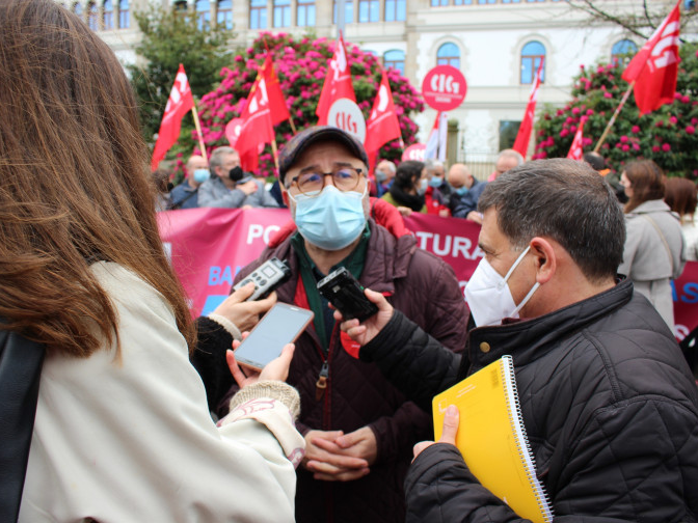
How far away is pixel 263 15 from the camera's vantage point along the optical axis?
30.5 metres

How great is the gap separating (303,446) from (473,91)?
94.1 feet

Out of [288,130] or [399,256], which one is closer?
[399,256]

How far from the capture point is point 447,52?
28.3m

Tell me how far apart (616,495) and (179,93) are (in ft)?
21.9

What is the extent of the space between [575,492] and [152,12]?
2699cm

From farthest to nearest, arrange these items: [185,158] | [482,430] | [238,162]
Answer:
[185,158]
[238,162]
[482,430]

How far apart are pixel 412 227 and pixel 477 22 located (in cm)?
2655

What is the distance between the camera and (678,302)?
14.6 feet

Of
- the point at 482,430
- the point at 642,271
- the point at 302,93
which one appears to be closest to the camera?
the point at 482,430

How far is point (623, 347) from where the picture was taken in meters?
1.16

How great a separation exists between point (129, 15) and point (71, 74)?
1394 inches

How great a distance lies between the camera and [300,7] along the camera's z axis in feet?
98.9

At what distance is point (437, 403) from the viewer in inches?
57.6

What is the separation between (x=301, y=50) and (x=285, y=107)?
7625 millimetres

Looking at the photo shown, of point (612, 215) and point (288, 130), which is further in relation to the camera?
point (288, 130)

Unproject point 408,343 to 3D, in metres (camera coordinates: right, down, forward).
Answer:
(0.20, 0.28, 1.82)

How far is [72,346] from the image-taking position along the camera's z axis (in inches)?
32.1

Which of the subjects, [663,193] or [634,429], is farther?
[663,193]

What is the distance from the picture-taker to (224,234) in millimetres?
4366

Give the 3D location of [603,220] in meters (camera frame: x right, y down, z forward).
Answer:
(0.63, -0.10, 1.33)

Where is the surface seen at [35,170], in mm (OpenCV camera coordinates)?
(-509, -148, 867)

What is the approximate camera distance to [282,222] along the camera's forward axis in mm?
4286
